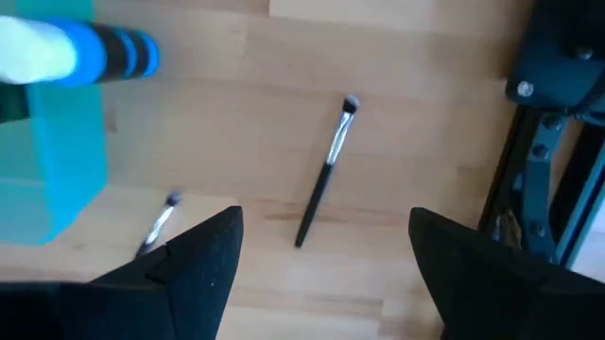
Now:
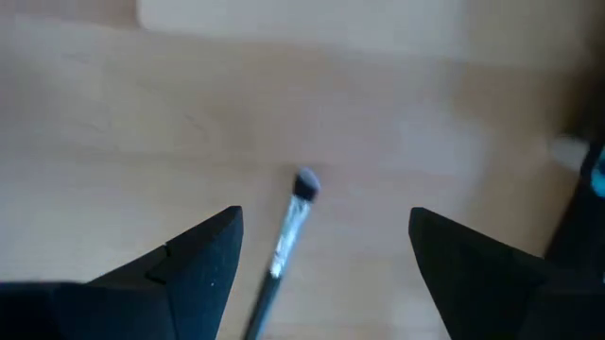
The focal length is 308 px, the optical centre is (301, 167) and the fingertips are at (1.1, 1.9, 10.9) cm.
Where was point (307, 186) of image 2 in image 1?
[351, 105]
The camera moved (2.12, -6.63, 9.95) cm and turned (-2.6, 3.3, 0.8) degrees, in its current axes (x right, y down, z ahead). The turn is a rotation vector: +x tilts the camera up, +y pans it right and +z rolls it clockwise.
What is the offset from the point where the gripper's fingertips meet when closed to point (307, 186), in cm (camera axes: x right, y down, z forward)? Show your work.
In image 1: (351, 105)
Lens distortion: small
With the camera's turn undone = (351, 105) rotated by (2.6, -3.3, -0.8) degrees = (332, 90)
Disparity in y = 90 − 186 = -96 px
Pixels from centre = 90 − 167 = -77 px
Depth = (focal length × move down − pixels from centre × move ahead) / disparity = (308 × (-6.63) − (-77) × 9.95) / (-96) = (-2042.04 − (-766.15)) / (-96) = -1275.89 / (-96) = 13.3 cm
Right of the camera = (x − centre x) × depth / focal length = (307 − 301) × 13.3 / 308 = 0.3 cm
Down from the camera = (y − centre y) × depth / focal length = (186 − 167) × 13.3 / 308 = 0.8 cm
Offset = (right, down, depth) − fingertips = (0.3, 0.8, 13.3) − (1.1, 1.9, 10.9) = (-0.8, -1.1, 2.4) cm
Between the fingers? no
